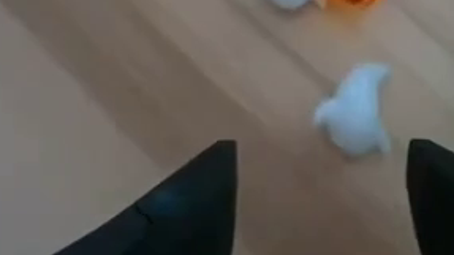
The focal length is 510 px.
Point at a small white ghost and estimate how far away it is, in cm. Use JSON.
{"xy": [347, 114], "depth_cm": 14.4}
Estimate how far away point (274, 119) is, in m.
0.15
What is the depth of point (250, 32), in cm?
16.0
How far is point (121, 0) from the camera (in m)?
0.16
